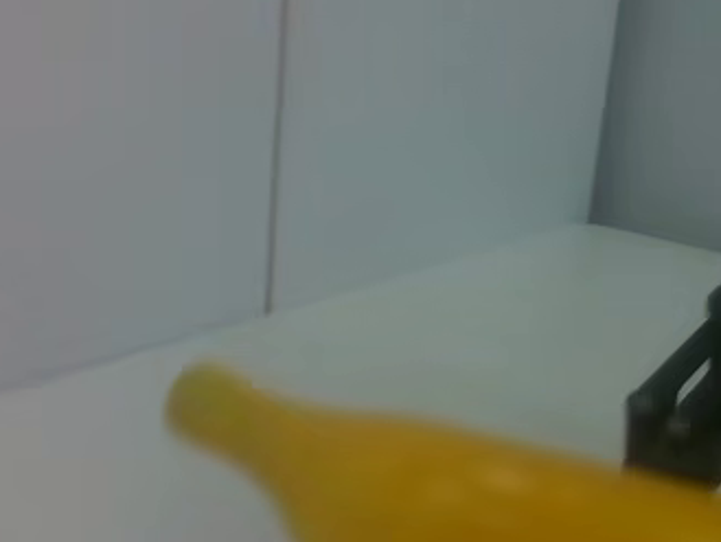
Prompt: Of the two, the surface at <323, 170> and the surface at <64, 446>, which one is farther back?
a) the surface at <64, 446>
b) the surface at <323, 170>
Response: b

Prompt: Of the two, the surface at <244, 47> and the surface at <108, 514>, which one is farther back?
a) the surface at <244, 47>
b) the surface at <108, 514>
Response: a

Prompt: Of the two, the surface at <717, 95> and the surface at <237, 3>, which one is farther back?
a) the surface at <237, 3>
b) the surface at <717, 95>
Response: b

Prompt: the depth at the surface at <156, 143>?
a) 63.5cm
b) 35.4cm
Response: a

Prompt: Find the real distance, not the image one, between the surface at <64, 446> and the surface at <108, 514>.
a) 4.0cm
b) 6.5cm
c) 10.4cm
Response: b

